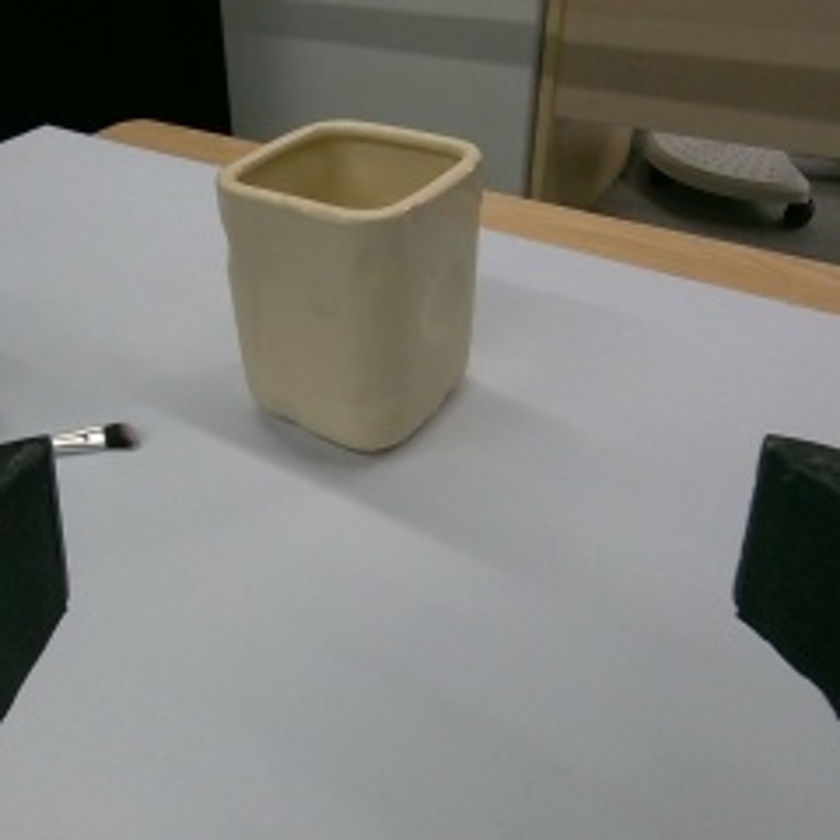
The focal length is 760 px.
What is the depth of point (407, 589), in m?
0.260
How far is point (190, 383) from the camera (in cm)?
36.2
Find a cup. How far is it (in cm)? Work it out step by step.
Pixel: (362, 176)
Edges: (350, 120), (350, 446)
Apparent span = 446 - 120 = 326 px
Real span ≈ 13.4 cm
Depth = focal length * real span / apparent span = 760 * 13.4 / 326 = 31.2 cm
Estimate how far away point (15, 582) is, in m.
0.079
